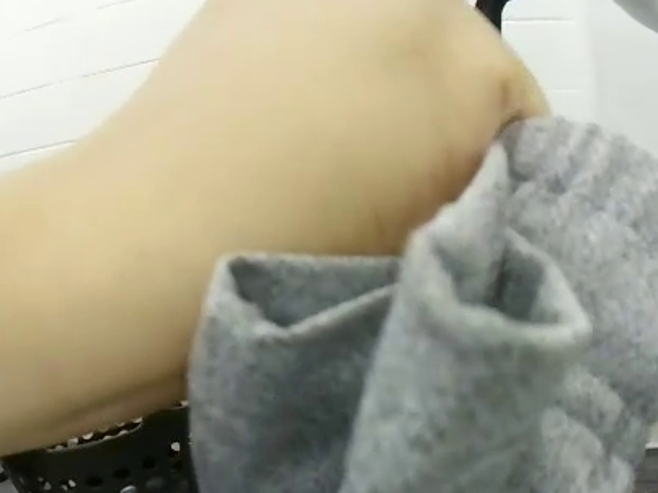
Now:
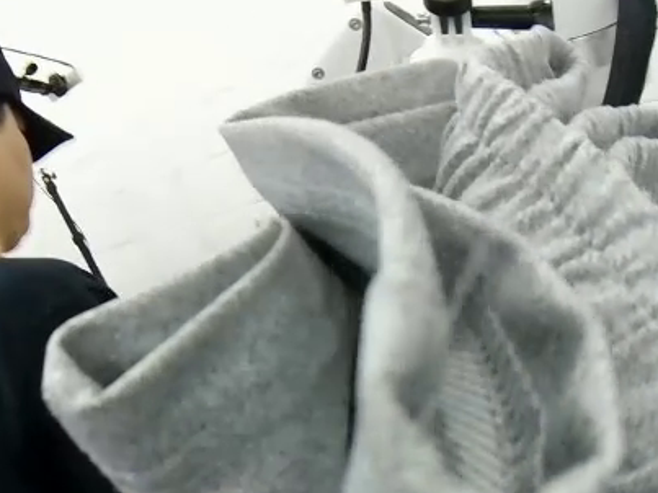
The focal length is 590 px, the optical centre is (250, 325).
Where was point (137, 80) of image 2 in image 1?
out of view
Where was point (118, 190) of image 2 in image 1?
out of view
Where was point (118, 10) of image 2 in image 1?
out of view
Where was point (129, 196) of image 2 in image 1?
out of view
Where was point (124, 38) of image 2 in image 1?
out of view
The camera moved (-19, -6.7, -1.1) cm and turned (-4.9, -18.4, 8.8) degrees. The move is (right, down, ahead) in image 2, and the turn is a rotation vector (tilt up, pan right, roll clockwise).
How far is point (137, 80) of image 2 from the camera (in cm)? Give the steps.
In image 1: out of view, so can't triangulate
Depth ~ 179.7 cm
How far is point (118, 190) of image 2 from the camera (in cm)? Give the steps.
In image 1: out of view, so can't triangulate
Depth ~ 208.7 cm
